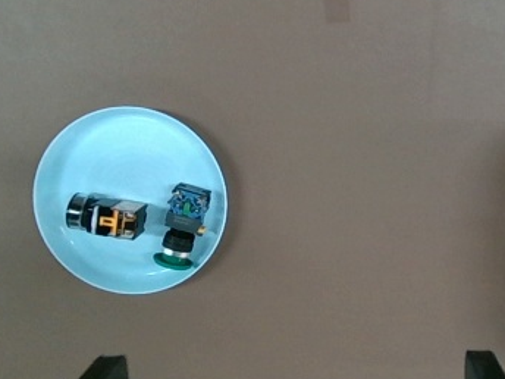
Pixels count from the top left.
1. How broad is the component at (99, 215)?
0.037m
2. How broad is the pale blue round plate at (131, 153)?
0.185m
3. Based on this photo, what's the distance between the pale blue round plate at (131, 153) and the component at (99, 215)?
0.067m
